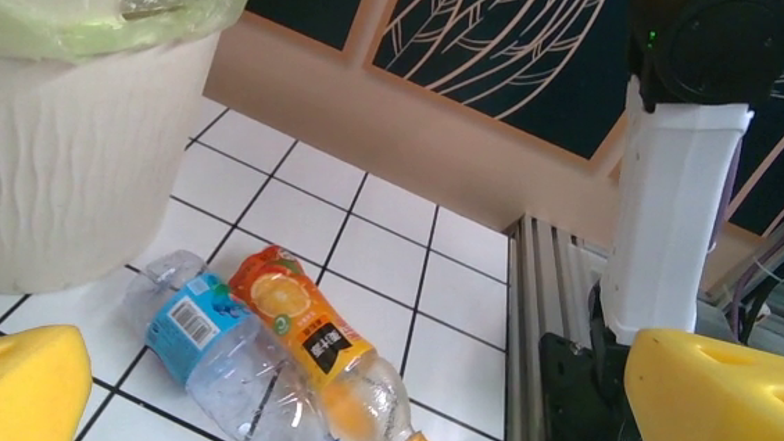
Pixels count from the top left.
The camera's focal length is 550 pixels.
Question: To place the orange bottle near (360, 387) at the blue label near (203, 311), which direction across the image would it travel, left or right?
Answer: Left

Question: To get to the orange bottle near (360, 387), does the blue label near (203, 311) need to travel up or down in the frame?
Answer: Down

